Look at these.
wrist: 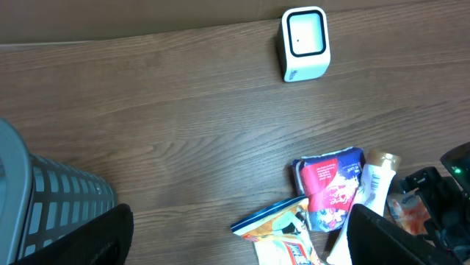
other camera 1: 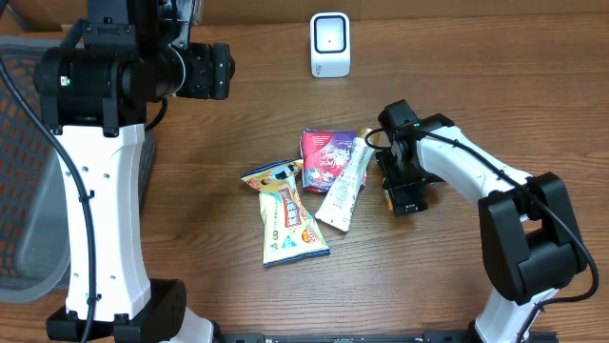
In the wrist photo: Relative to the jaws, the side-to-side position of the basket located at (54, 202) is 187 millimetres to the left.
